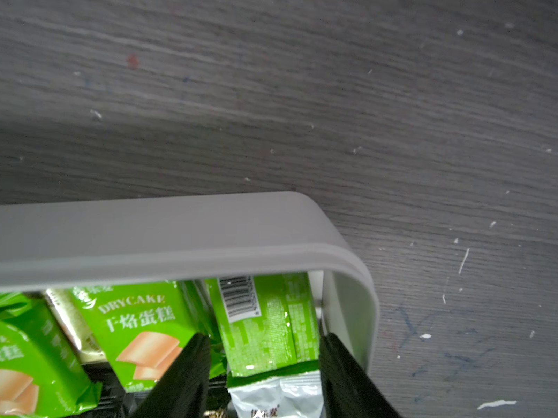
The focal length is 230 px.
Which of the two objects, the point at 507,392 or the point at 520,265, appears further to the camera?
the point at 507,392

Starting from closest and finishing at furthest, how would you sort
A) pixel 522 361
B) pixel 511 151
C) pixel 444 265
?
pixel 511 151 < pixel 444 265 < pixel 522 361

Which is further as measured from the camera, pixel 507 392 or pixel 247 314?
pixel 507 392

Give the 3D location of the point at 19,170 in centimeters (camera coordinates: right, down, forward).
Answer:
(-11.8, -1.7, 10.3)

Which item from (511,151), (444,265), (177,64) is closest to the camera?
(177,64)

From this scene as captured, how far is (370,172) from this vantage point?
119 millimetres

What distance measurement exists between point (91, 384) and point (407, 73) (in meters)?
0.20

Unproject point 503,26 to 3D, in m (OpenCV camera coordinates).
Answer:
(0.095, -0.072, 0.102)

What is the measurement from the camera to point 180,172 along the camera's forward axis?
11.0cm

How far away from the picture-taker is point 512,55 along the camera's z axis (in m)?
0.11

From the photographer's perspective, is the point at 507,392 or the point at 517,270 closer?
the point at 517,270

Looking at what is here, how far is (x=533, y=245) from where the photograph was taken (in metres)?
0.14

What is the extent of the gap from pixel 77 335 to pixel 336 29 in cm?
17.1

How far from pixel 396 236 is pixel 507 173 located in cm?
6.3

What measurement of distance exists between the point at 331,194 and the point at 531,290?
0.494 ft

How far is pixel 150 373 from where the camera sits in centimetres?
10.2

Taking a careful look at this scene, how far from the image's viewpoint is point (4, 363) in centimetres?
9.3

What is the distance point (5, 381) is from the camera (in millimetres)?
96

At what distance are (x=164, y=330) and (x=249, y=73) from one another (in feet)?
0.35

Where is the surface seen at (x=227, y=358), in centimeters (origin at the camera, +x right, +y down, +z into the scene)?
(-2.5, 6.7, 11.1)

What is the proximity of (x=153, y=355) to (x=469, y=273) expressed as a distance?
0.583ft

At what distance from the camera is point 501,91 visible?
11.1 cm

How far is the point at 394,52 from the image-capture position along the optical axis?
0.10 meters
